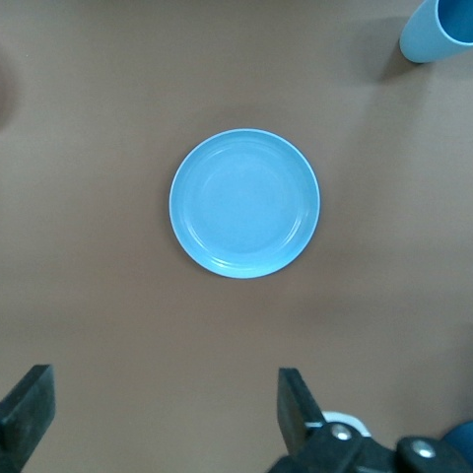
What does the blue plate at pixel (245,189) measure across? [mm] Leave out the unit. 201
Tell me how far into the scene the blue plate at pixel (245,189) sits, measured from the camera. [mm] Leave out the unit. 523
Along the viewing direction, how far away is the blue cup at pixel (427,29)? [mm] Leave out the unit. 418
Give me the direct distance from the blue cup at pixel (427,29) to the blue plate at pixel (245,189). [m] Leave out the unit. 0.271
